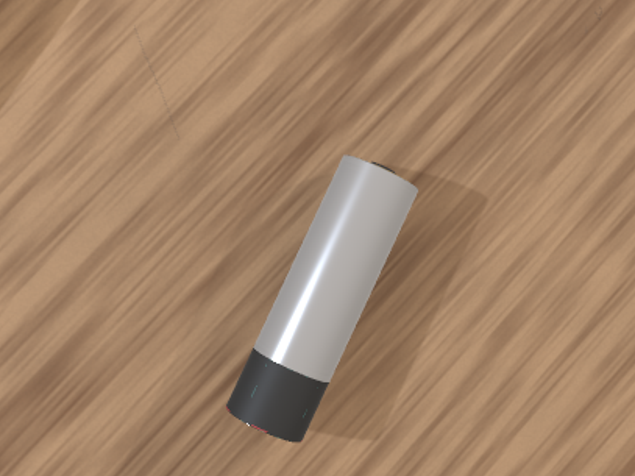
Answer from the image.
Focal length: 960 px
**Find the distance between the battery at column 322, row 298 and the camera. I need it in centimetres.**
23.1 centimetres.

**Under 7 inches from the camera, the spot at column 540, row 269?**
Nope.

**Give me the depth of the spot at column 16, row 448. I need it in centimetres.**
Looks like 24.4 centimetres.

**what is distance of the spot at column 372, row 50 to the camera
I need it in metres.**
Roughly 0.252 metres.

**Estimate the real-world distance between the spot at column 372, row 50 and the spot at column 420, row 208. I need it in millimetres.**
approx 43 millimetres

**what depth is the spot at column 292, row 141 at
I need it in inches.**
About 9.8 inches from the camera.

